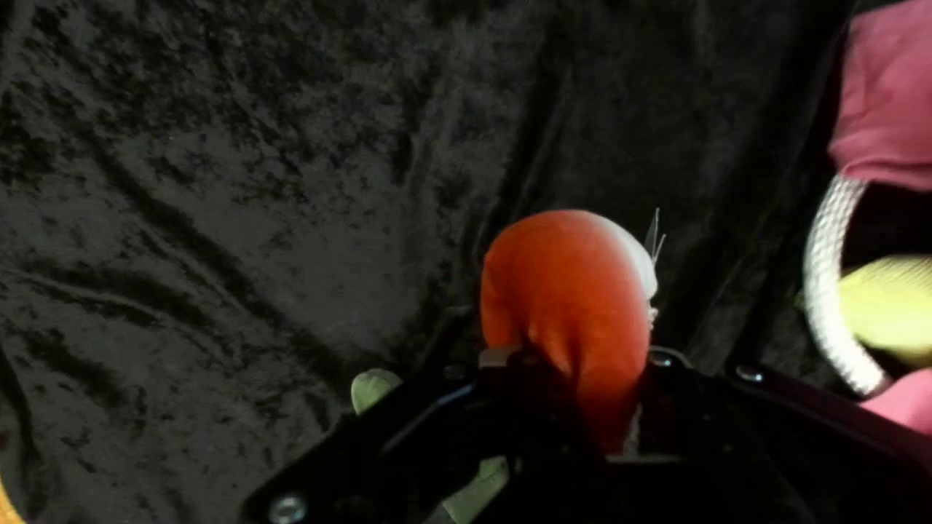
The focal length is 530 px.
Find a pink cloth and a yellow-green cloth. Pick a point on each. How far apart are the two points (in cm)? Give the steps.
Pink cloth: at (882, 140), depth: about 23.1 cm
Yellow-green cloth: at (885, 290), depth: about 23.8 cm
Offset in the image plane: about 6.5 cm
Depth offset = 23.8 - 23.1 = 0.7 cm
Distance = sqrt(offset in the image plane^2 + depth offset^2) = sqrt(6.5^2 + 0.7^2) = 6.5 cm
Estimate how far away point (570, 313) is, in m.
0.134
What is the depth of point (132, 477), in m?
0.309
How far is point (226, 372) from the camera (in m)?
0.288
